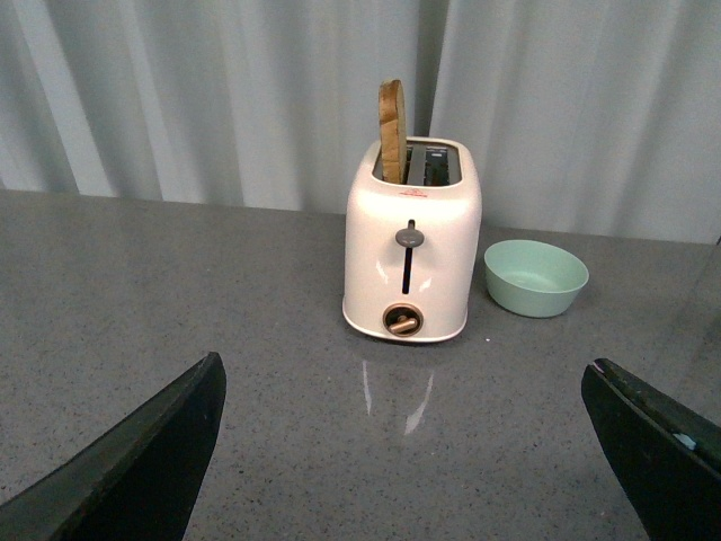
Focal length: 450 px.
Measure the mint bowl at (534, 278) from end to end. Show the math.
Physical span ≈ 11.6 cm
Endpoints: (487, 278), (588, 278)
Apparent span = 588 − 487 = 101 px
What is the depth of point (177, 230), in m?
0.718
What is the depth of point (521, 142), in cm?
67.3
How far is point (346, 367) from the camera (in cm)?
44.7
